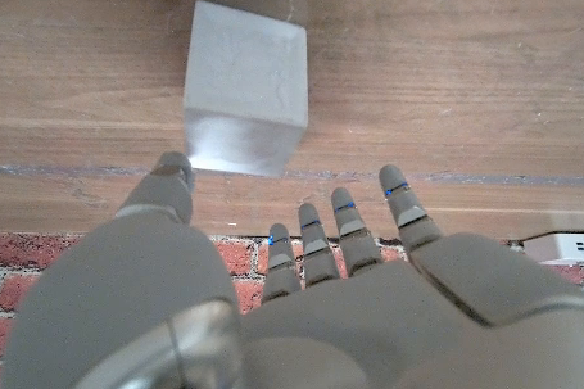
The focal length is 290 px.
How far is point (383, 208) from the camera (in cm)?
39.1
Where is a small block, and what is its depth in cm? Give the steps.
Location: (248, 90)
Edge pixels: (185, 83), (307, 95)
Apparent span = √((307 - 185)² + (95 - 83)²) = 123 px
True span ≈ 5.2 cm
Distance = focal length × true span / apparent span = 290 × 5.2 / 123 = 12.3 cm
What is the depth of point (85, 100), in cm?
19.2
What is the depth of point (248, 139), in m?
0.134
